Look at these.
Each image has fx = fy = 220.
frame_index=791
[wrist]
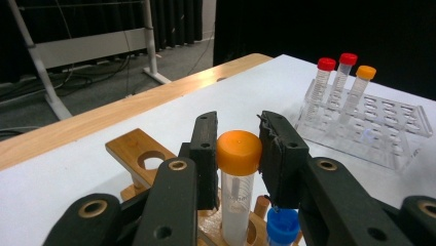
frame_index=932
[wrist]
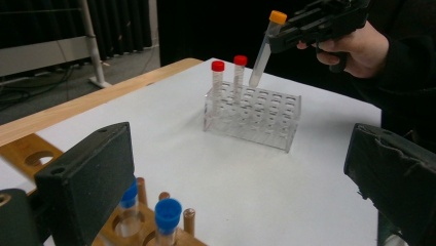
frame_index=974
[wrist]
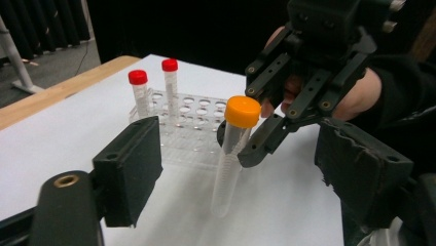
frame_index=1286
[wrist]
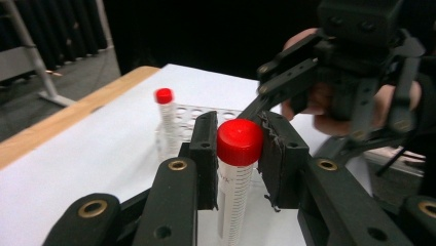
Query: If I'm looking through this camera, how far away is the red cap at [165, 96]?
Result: 26.0 cm
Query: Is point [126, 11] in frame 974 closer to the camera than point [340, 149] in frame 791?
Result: no
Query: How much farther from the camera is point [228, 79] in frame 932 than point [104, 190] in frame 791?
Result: 35.7 cm
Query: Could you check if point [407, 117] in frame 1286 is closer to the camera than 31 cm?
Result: yes
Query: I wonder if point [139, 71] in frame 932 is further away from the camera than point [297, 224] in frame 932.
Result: yes
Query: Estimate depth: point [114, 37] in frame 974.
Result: 140.1 cm
